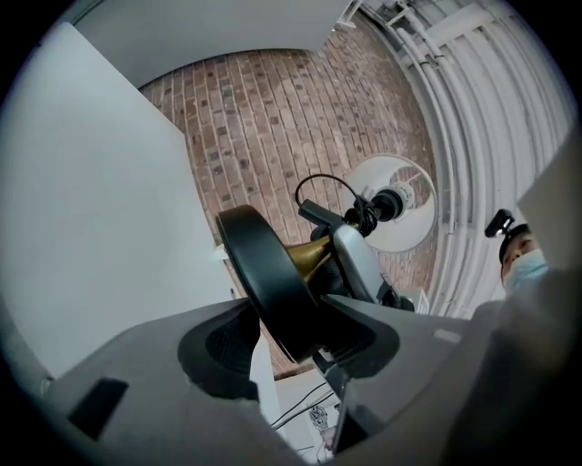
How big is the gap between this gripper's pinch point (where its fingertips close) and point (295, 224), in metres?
0.53

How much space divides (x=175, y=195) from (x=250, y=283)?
463mm

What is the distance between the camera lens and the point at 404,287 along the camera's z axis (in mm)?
1007

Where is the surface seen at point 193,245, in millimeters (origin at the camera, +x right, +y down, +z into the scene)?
(-317, 46, 391)

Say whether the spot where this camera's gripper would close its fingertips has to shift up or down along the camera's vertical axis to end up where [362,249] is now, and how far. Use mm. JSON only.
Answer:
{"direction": "up", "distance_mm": 38}

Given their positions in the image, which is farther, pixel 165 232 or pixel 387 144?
pixel 387 144

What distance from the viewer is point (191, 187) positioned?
0.46m

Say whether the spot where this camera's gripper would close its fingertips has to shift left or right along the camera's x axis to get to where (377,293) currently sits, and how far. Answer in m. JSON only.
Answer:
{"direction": "right", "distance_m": 0.066}

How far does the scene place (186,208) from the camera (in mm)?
401

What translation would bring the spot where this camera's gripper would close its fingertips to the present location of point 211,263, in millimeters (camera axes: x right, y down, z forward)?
(-310, 69, 363)

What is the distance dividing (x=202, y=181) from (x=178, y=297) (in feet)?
1.50

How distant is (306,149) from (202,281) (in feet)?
2.21

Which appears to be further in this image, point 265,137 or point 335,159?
point 335,159

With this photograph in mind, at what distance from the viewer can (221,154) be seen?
49.8cm

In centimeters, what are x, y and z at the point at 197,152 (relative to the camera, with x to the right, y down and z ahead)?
(-39.6, -33.6, 47.1)

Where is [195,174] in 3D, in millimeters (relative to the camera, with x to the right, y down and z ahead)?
(-402, -241, 489)

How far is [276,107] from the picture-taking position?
1.652ft

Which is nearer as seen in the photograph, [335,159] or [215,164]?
[215,164]

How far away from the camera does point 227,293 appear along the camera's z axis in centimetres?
51.6

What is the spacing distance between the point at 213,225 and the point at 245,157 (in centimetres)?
31.9

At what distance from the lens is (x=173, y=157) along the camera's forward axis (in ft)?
1.15

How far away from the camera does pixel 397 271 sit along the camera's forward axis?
920 mm

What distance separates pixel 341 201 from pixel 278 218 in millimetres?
331

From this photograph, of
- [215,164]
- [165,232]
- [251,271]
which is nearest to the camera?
[251,271]

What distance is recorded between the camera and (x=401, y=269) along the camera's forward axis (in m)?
0.93

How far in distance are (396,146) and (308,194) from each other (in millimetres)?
726

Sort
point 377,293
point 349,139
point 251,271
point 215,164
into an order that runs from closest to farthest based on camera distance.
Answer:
point 251,271
point 377,293
point 215,164
point 349,139
